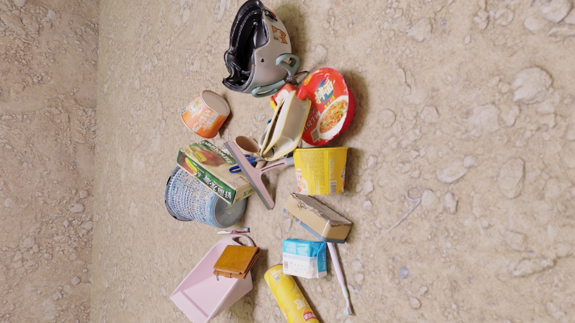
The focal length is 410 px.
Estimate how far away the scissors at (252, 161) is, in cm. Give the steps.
Edges: (229, 172), (264, 159)
Real span parallel to the image plane ≈ 10.6 cm
Span in pixels = √((264 − 229)² + (172 − 159)²) = 37 px
Depth = focal length × real span / span in pixels = 410 × 10.6 / 37 = 117.5 cm
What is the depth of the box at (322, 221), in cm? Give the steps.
Edges: (288, 199), (346, 238)
Real span parallel to the image plane ≈ 17.1 cm
Span in pixels = √((346 − 288)² + (238 − 199)²) = 70 px
Depth = focal length × real span / span in pixels = 410 × 17.1 / 70 = 100.2 cm
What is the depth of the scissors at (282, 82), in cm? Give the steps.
Edges: (256, 97), (297, 56)
Real span parallel to the image plane ≈ 15.7 cm
Span in pixels = √((297 − 256)² + (97 − 56)²) = 58 px
Depth = focal length × real span / span in pixels = 410 × 15.7 / 58 = 111.0 cm
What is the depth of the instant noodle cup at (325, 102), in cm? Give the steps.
Edges: (325, 67), (325, 144)
Real span parallel to the image plane ≈ 19.1 cm
Span in pixels = 144 − 67 = 77 px
Depth = focal length × real span / span in pixels = 410 × 19.1 / 77 = 101.7 cm
